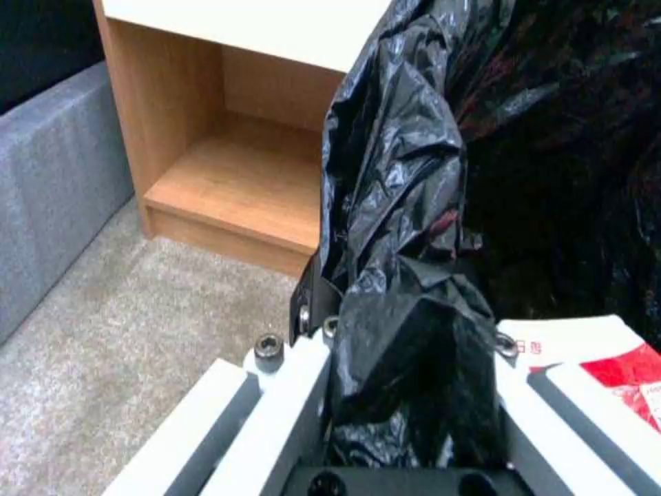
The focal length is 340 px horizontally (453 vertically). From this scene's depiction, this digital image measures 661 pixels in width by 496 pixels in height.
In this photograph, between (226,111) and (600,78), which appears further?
(226,111)

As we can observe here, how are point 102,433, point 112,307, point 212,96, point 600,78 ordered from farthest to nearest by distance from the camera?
point 212,96
point 112,307
point 102,433
point 600,78

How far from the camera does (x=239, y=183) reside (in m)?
0.599

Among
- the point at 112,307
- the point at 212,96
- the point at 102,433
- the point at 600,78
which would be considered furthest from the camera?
the point at 212,96

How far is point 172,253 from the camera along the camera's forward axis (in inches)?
22.59

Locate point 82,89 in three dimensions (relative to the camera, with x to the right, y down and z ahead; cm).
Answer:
(-37.6, -18.1, 50.8)

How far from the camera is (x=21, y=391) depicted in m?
0.405

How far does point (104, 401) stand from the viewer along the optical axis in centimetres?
41.1

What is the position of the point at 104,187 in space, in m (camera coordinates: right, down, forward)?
(-0.382, -0.077, 0.568)

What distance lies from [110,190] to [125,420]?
1.059ft

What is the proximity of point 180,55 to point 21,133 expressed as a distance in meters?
0.246

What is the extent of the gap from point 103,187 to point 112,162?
0.037 meters

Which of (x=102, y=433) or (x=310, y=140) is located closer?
(x=102, y=433)

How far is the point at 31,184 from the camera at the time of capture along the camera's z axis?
1.437 feet

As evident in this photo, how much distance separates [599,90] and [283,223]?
0.431 metres

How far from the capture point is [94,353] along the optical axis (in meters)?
0.449

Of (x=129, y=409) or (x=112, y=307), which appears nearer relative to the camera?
(x=129, y=409)

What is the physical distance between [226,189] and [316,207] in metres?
0.159

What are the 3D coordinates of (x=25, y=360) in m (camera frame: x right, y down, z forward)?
(-0.389, 0.109, 0.427)

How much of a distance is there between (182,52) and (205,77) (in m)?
0.089

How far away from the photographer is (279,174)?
628 millimetres

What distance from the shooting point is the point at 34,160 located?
1.435 feet

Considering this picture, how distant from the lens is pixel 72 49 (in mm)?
500
